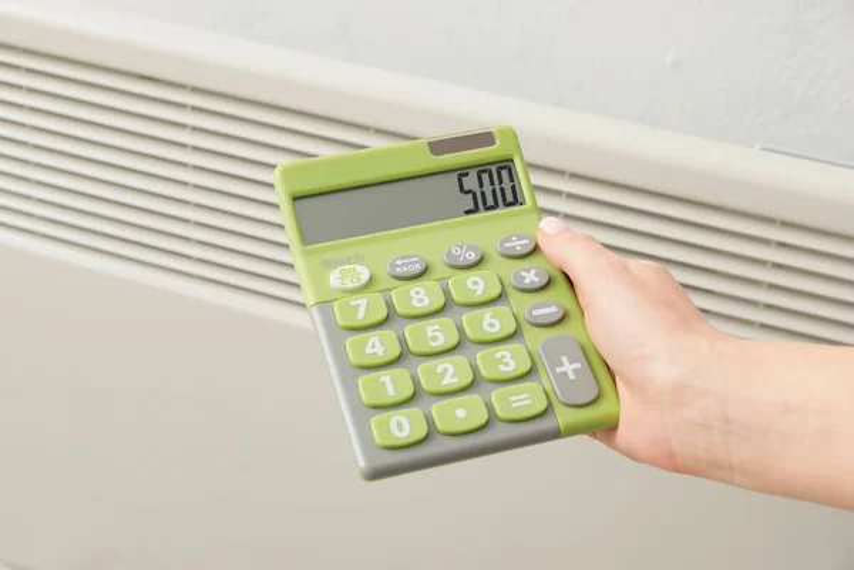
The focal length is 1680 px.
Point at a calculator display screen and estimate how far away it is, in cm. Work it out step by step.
Pixel: (407, 201)
Endpoints: (299, 221), (518, 181)
Apparent size = sqrt((518 - 299)^2 + (221 - 181)^2) = 223 px
Real size: about 9.8 cm
Depth = focal length * real size / apparent size = 1680 * 9.8 / 223 = 73.8 cm
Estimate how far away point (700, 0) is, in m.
0.941
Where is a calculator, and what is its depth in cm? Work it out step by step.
Pixel: (440, 301)
Endpoints: (352, 153), (523, 443)
Apparent size = sqrt((523 - 352)^2 + (443 - 153)^2) = 337 px
Real size: about 14.3 cm
Depth = focal length * real size / apparent size = 1680 * 14.3 / 337 = 71.3 cm
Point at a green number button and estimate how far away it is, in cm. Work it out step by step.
Pixel: (399, 428)
Endpoints: (372, 432), (426, 423)
Apparent size = sqrt((426 - 372)^2 + (432 - 423)^2) = 55 px
Real size: about 2.2 cm
Depth = focal length * real size / apparent size = 1680 * 2.2 / 55 = 67.2 cm
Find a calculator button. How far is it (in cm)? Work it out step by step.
Pixel: (568, 371)
Endpoints: (551, 337), (585, 403)
Apparent size = sqrt((585 - 551)^2 + (403 - 337)^2) = 74 px
Real size: about 3.1 cm
Depth = focal length * real size / apparent size = 1680 * 3.1 / 74 = 70.4 cm
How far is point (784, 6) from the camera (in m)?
0.938
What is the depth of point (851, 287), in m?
0.826
